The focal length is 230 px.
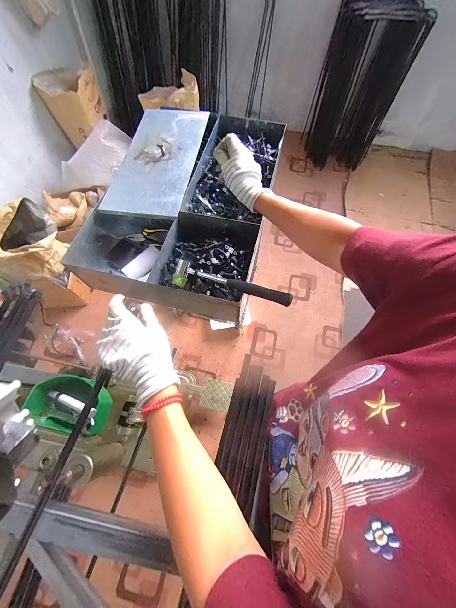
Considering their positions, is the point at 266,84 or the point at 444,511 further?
the point at 266,84

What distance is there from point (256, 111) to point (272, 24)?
0.599 m

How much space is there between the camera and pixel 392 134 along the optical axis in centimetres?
197.9

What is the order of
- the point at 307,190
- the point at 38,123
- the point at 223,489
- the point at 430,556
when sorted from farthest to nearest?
the point at 307,190
the point at 38,123
the point at 223,489
the point at 430,556

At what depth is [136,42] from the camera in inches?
65.55

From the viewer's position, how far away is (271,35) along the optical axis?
1.722 m

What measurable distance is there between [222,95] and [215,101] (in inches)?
2.88

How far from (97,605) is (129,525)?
0.223 metres

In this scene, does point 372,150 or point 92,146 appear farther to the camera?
point 372,150

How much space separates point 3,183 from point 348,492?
2017mm

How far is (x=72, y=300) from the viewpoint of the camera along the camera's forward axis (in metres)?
1.337

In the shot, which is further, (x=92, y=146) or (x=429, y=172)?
(x=429, y=172)

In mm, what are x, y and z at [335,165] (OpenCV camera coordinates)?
(954, -1234, 2063)

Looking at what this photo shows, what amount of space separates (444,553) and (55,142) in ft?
7.159

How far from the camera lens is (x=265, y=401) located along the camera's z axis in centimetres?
37.9

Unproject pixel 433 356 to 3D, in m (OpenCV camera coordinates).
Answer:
(0.160, 0.041, 0.181)

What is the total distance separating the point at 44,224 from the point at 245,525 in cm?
142.2

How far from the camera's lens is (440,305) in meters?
0.211

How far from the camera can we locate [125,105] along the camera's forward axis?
184.1cm

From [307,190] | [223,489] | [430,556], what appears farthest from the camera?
[307,190]

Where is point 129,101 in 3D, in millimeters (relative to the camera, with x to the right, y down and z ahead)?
(-783, -1608, 1845)

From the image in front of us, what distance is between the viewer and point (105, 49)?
1.643 meters

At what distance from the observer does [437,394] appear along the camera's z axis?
16.1cm
